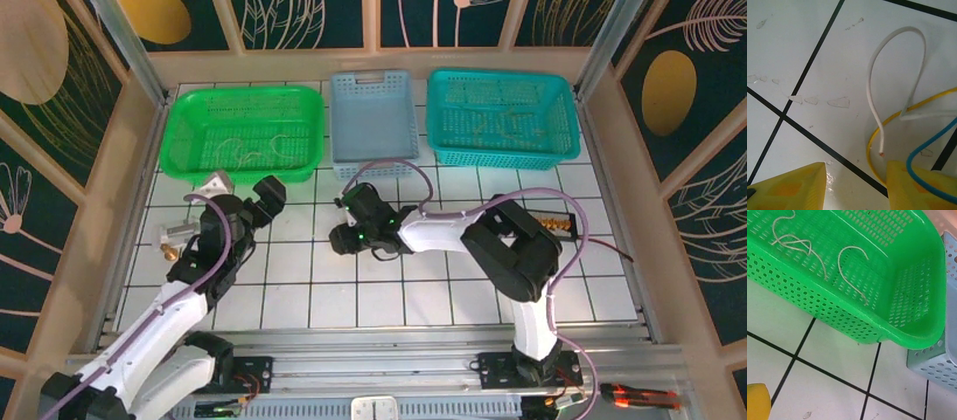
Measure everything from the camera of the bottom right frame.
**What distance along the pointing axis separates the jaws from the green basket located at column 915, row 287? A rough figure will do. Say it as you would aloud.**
Two hundred sixty millimetres.

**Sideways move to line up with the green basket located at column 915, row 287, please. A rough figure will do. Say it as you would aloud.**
Right: fifty-two millimetres.

